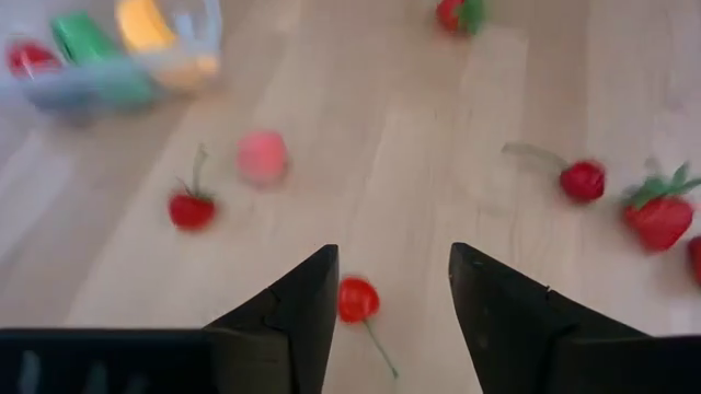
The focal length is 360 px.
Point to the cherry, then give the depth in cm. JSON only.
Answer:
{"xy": [356, 298], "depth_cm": 18.4}

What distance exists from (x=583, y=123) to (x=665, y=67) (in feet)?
0.33

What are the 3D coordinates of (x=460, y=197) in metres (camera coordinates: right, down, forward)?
(0.070, -0.002, 0.232)

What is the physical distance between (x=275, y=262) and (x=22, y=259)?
0.484ft

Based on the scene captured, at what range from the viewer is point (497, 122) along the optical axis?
0.847 ft

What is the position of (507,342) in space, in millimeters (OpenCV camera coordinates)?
(32, 29, 72)

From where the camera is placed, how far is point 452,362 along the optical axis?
19.1 cm

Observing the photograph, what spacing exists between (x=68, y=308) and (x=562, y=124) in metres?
0.34

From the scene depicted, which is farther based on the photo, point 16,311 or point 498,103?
point 498,103

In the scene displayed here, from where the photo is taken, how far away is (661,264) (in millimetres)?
218

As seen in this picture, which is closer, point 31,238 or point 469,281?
point 469,281

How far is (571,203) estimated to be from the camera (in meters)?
0.23

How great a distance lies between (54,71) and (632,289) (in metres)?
0.36

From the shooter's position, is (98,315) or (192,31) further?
(192,31)

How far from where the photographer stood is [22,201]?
0.22 metres

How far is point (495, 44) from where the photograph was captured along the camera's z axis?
29.0cm

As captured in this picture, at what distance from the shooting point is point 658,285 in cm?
21.3

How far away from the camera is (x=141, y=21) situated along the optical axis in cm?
23.9
